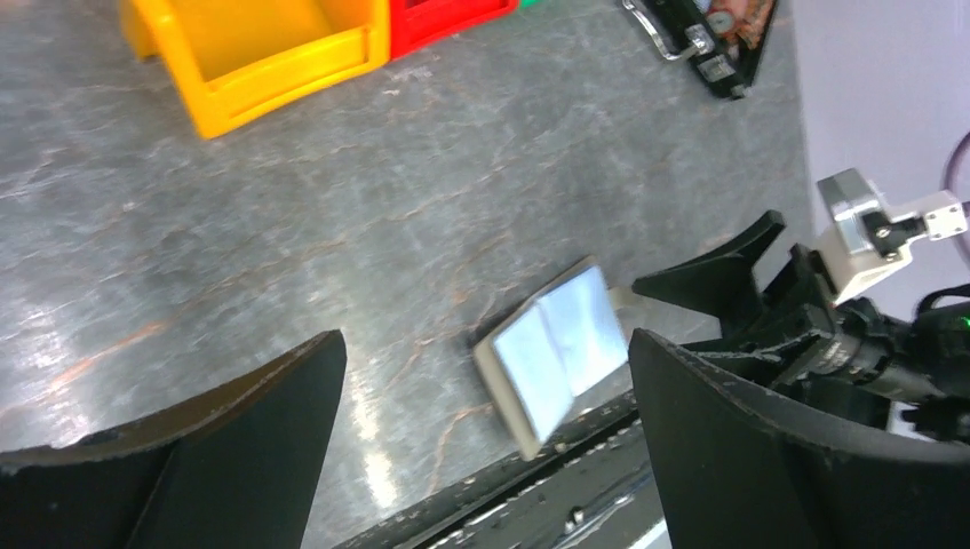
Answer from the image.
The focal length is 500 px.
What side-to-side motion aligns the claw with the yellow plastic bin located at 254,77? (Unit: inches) left by 4.7
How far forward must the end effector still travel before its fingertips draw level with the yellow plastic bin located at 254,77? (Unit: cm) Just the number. 15.7
